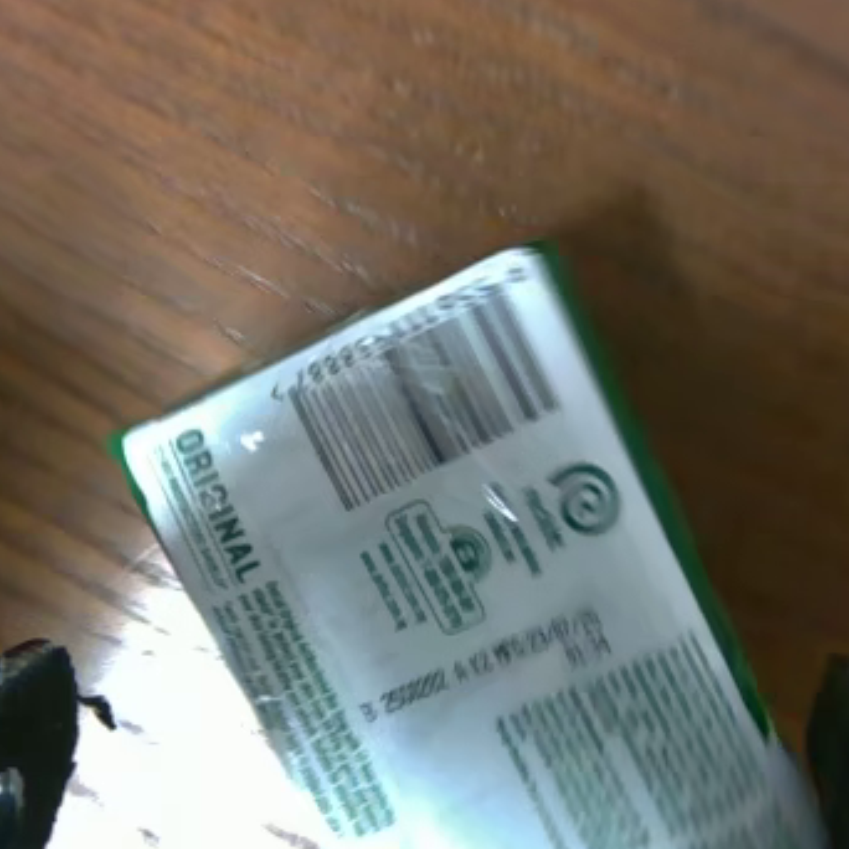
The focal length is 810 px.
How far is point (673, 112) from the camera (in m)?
0.106
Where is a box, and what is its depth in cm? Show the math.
Location: (408, 510)
Opposite edges: (271, 743), (688, 544)
Span in pixels = √((688 - 271)² + (743 - 544)²) = 462 px
True span ≈ 4.9 cm
Depth = focal length × true span / span in pixels = 810 × 4.9 / 462 = 8.6 cm
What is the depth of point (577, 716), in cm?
8.2
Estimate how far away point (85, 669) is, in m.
0.125
